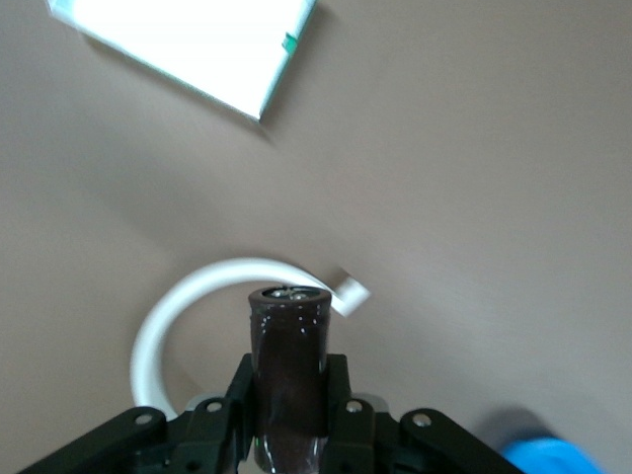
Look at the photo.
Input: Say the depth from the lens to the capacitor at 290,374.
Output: About 13.0 cm.
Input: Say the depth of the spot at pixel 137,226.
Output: About 27.7 cm.
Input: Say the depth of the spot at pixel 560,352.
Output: About 32.1 cm.
